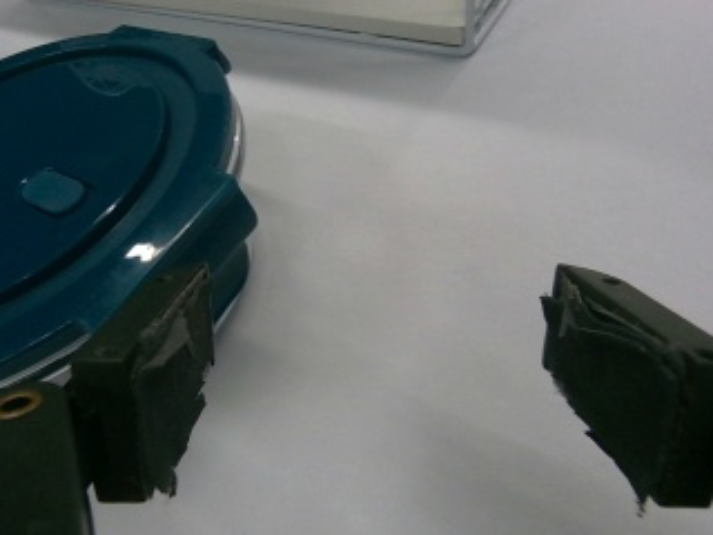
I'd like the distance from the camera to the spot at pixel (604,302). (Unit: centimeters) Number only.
8.2
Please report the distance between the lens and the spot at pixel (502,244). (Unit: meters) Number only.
0.184
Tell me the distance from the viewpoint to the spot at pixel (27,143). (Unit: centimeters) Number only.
15.2
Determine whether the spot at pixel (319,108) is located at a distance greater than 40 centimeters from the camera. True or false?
False
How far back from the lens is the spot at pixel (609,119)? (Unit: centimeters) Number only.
21.3
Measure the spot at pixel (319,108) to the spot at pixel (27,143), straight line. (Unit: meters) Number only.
0.137
